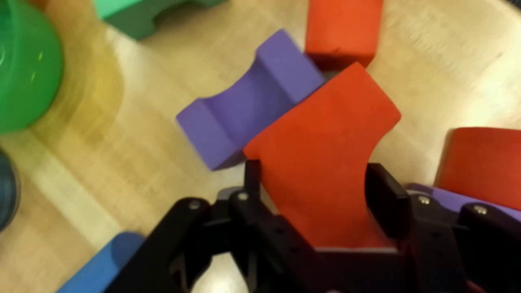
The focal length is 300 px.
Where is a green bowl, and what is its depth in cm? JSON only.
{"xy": [31, 55], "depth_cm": 18.6}
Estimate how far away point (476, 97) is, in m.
0.17
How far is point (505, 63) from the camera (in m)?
0.17
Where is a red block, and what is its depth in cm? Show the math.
Location: (344, 20)
Endpoints: (306, 35), (378, 35)
Apparent size = 378 - 306 = 72 px
Actual size ≈ 3.7 cm
Depth = focal length × actual size / apparent size = 300 × 3.7 / 72 = 15.4 cm
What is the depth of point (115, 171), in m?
0.21
